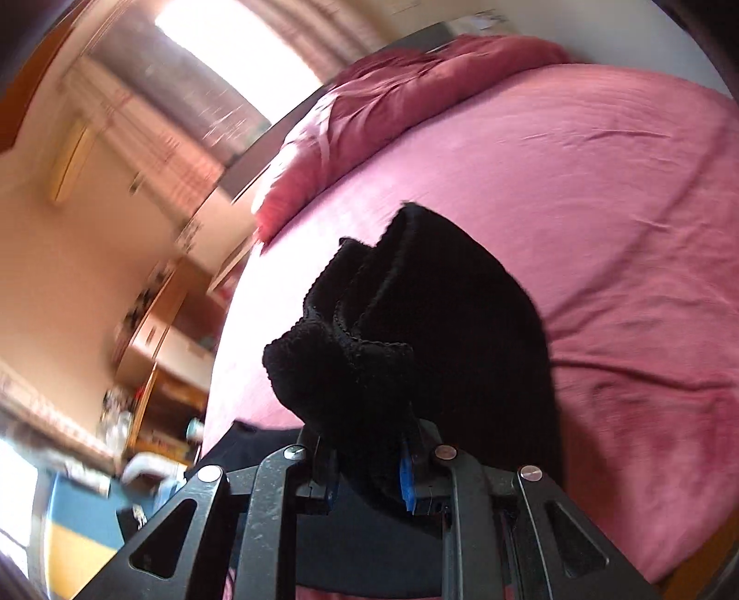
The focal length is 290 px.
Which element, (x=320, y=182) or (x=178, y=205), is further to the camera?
(x=178, y=205)

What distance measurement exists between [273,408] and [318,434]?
37.6 cm

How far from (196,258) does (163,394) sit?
3.302 ft

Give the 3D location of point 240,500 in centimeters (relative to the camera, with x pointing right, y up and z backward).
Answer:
(-3.5, -5.3, -5.7)

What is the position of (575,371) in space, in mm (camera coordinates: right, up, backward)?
(172, -55, -188)

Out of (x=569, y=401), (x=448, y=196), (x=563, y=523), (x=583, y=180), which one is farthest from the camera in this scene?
(x=448, y=196)

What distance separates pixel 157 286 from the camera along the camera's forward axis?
1786mm

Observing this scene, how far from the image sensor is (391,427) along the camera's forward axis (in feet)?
0.280

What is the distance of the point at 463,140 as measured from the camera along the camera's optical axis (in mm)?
582

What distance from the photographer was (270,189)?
1.011 meters

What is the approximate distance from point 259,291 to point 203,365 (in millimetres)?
1087

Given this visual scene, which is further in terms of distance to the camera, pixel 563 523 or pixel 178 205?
pixel 178 205

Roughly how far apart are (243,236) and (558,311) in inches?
74.90

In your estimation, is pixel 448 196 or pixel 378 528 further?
pixel 448 196

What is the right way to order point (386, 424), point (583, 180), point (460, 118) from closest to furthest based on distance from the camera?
point (386, 424) < point (583, 180) < point (460, 118)

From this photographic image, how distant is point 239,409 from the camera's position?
476 mm

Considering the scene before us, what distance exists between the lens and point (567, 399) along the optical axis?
0.589ft

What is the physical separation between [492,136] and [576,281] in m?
0.448

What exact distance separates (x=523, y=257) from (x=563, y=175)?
0.578ft

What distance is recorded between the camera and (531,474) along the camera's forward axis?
0.193 feet

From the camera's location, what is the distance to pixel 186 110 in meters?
1.242

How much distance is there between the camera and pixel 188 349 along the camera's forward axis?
1.473 metres

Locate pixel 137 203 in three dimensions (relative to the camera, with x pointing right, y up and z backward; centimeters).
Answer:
(-171.5, 76.5, -152.6)
